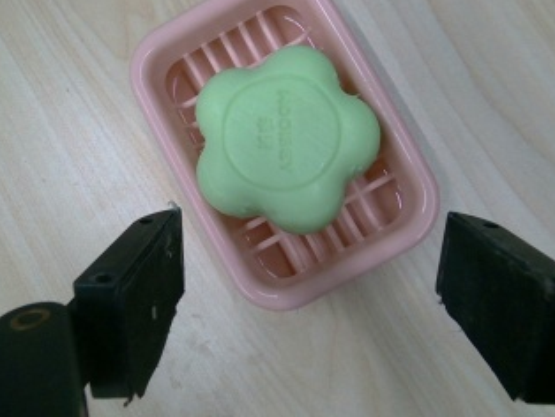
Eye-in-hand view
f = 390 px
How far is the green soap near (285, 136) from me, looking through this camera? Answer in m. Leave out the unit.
0.13
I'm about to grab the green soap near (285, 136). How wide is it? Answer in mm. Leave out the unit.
60
